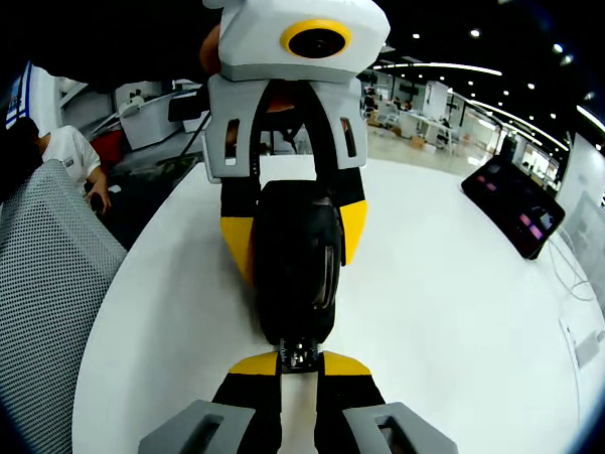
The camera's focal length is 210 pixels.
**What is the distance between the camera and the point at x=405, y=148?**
3.061 m

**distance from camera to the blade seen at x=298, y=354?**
0.109 m

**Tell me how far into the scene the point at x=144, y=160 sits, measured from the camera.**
0.833 m

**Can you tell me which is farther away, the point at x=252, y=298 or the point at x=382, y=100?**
the point at x=382, y=100

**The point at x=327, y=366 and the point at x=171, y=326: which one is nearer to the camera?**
the point at x=327, y=366

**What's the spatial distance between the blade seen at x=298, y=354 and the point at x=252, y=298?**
0.065 m

